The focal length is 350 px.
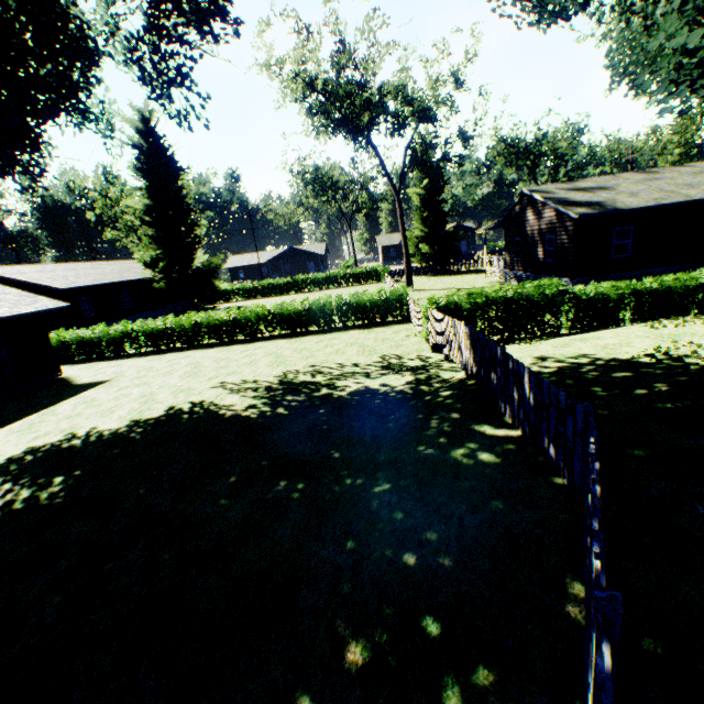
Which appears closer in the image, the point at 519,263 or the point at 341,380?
the point at 341,380

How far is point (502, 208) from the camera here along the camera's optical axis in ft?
258

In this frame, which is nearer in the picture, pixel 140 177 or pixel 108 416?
pixel 108 416

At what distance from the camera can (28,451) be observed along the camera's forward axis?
10.2m

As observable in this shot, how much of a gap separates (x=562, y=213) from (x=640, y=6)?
28.2 feet

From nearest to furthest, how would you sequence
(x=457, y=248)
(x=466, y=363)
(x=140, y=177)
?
(x=466, y=363)
(x=140, y=177)
(x=457, y=248)

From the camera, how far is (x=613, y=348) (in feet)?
27.9

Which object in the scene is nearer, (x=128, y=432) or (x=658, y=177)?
(x=128, y=432)

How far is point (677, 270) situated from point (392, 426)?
22425 millimetres

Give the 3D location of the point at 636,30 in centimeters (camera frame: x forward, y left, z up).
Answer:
(1745, -1410, 1595)

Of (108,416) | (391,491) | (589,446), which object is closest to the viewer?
(589,446)

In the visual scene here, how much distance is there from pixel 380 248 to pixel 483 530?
78.0 meters

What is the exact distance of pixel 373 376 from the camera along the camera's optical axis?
12.3 m

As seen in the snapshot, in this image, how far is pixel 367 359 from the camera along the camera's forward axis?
14352 mm

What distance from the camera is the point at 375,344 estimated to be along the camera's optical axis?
1630cm

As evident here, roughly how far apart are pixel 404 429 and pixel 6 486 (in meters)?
9.62

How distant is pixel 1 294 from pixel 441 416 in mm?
22340

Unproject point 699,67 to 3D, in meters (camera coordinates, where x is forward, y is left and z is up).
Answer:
(12.41, -12.23, 10.02)

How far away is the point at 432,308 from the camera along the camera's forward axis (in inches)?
533

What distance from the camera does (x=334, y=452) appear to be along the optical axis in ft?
22.8

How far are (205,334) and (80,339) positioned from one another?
7.94 metres

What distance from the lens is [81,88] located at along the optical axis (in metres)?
14.1

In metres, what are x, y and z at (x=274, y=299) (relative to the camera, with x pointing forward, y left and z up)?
(41.81, 9.21, 6.21)
